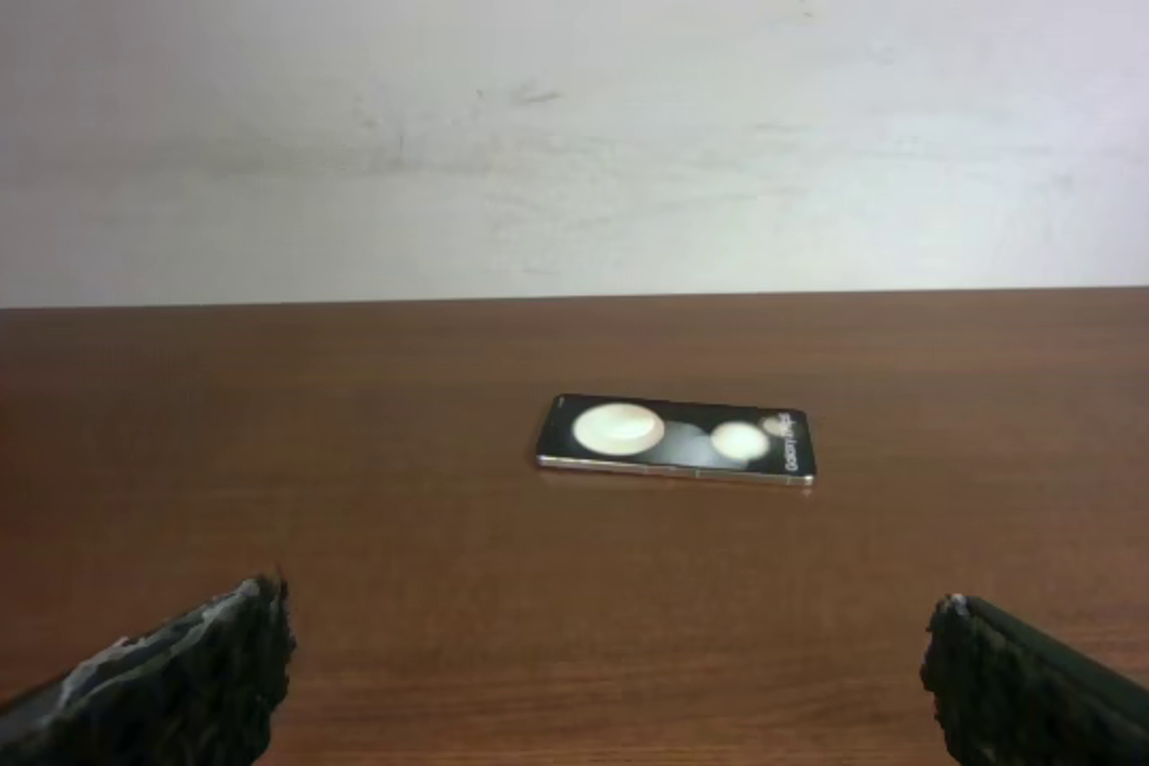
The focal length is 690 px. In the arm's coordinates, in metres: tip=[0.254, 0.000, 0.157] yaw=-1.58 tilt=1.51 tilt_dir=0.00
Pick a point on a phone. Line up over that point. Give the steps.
Phone: pixel (618, 435)
Where the gripper would land: below the image
Gap right in the image ≈ -0.009 m
Gap up in the image ≈ 0.299 m
Image right, in the arm's axes = (cos(yaw), sin(yaw)) = (cos(-1.58), sin(-1.58)) = (-0.009, -1.000)
Image up, in the arm's axes = (-sin(yaw), cos(yaw)) = (1.000, -0.009)
Move = gap right · image right + gap up · image up = -0.009 · (-0.009, -1.000) + 0.299 · (1.000, -0.009) = (0.299, 0.006) m
New position = tip + move = (0.254, 0.000) + (0.299, 0.006) = (0.553, 0.006) m
Length of the move = √(0.299² + 0.006²) = 0.299 m
Lined up before the move (within 0.02 m)? 0.299 ≥ 0.02, so no
